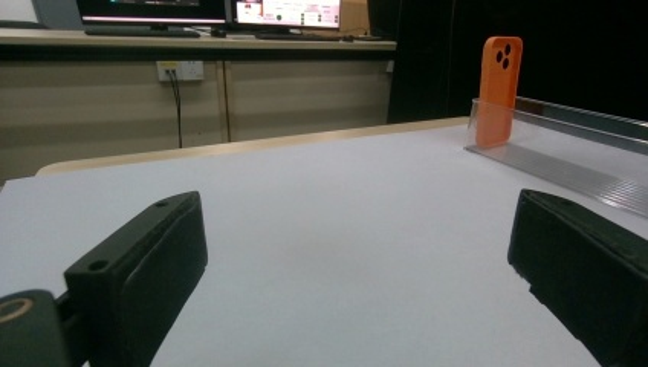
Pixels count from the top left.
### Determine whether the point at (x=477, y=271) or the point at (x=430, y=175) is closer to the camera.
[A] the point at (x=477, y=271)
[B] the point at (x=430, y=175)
A

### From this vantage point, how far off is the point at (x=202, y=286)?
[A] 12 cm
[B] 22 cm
B

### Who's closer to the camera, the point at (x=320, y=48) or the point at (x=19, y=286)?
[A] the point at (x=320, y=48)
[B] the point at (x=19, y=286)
B

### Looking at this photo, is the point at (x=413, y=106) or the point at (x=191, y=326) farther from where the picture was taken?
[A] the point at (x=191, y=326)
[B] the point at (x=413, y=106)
B

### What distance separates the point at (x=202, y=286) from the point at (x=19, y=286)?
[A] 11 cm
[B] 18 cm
A

